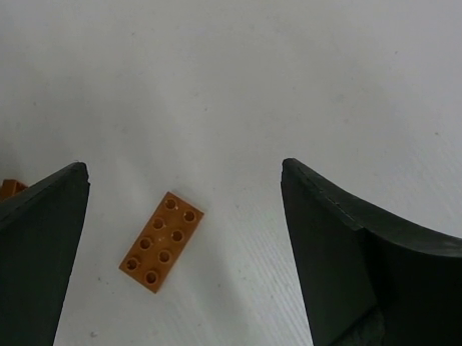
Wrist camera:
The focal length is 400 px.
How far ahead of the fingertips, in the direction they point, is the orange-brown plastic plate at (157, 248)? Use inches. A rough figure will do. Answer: 1 in
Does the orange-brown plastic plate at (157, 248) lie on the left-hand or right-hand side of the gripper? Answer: left
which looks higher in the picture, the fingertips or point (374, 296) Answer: the fingertips
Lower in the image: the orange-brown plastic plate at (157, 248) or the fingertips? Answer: the orange-brown plastic plate at (157, 248)
